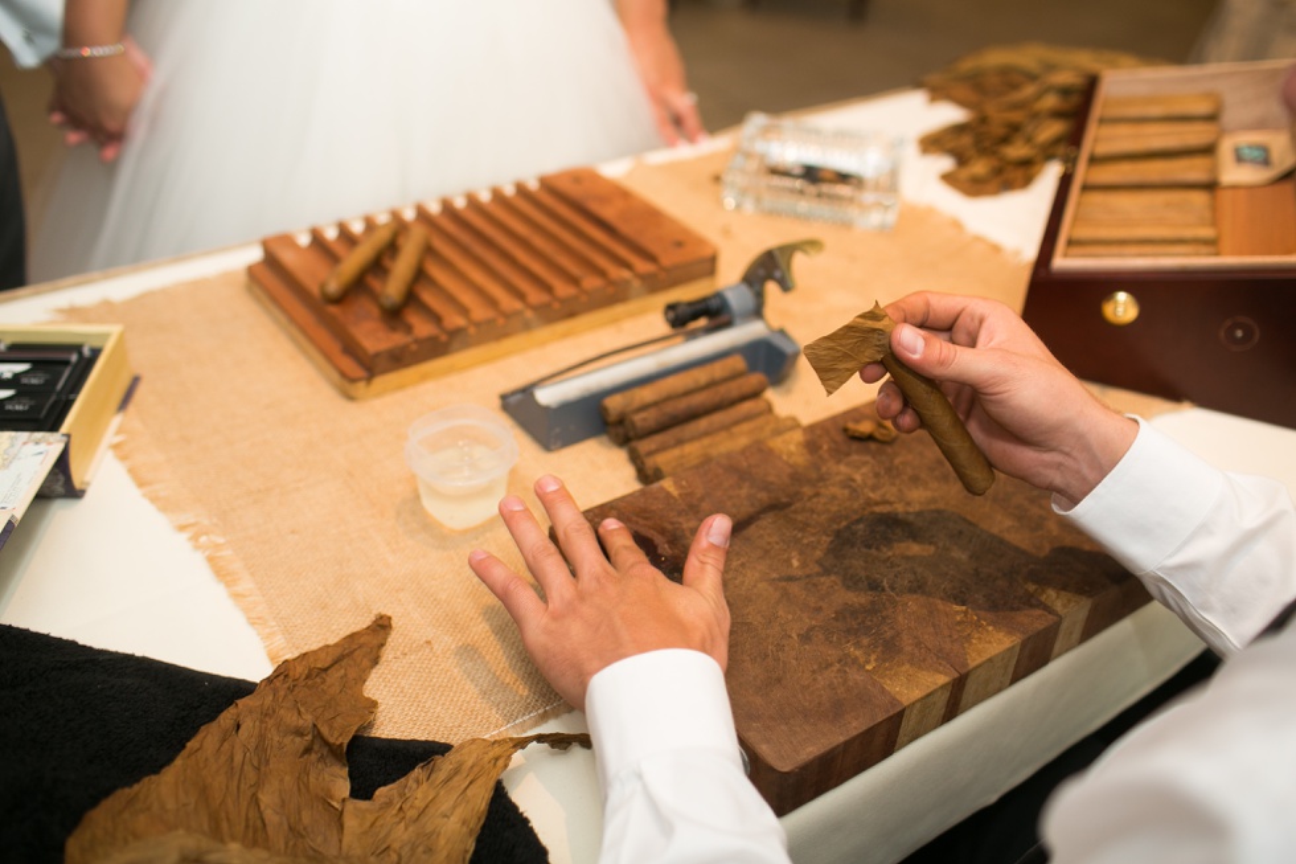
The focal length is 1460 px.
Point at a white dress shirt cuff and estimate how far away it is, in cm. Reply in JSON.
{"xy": [656, 711], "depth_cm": 80.5}
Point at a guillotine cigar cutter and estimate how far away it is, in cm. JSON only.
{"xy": [677, 351], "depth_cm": 115.1}
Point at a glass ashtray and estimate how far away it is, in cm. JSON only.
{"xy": [813, 173], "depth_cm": 147.0}
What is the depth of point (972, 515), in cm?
100.2
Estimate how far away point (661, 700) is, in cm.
80.7
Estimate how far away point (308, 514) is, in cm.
104.3
